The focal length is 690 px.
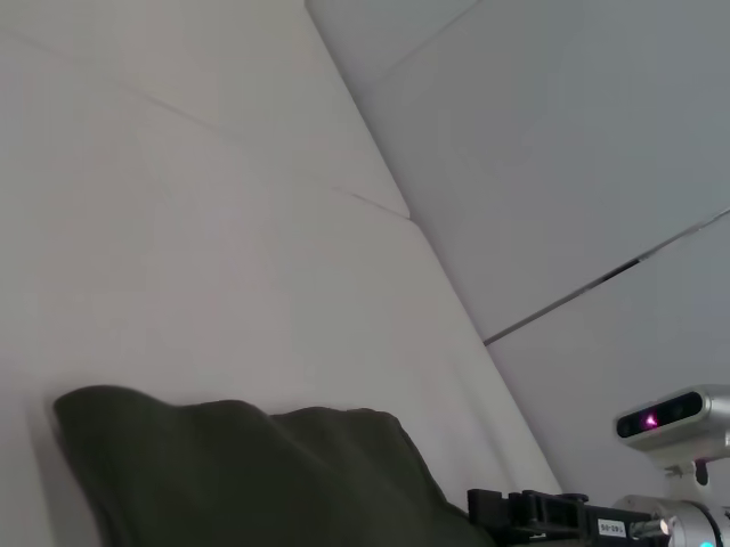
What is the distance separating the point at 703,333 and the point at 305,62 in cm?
51.4

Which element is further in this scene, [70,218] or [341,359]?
[341,359]

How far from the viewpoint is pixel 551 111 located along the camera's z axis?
2.561 ft

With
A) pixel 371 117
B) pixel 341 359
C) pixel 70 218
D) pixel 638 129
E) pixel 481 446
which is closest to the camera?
pixel 70 218

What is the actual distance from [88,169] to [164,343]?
0.319 feet

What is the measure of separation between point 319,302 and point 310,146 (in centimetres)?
21.6

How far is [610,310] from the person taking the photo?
0.745 meters

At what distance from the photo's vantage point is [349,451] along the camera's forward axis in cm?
39.5

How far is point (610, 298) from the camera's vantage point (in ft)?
2.447

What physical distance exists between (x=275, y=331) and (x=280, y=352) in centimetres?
1.5

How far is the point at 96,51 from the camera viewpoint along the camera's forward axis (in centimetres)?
41.3

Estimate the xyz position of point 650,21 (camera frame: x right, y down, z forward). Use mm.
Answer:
(310, -272, 742)

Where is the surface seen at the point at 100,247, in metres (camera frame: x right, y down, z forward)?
(-0.118, -0.014, 0.322)

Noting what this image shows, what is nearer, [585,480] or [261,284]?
[261,284]

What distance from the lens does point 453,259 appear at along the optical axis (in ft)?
2.692

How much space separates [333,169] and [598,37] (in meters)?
0.338

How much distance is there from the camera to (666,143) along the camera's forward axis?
730 millimetres

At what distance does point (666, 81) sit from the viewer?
733mm

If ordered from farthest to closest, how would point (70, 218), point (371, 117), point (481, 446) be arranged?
point (371, 117)
point (481, 446)
point (70, 218)

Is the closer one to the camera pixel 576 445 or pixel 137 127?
pixel 137 127

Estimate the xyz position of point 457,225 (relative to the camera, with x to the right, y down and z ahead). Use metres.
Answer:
(0.119, -0.062, 0.820)

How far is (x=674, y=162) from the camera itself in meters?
0.726

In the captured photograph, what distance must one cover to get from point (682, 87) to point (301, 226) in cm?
45.3
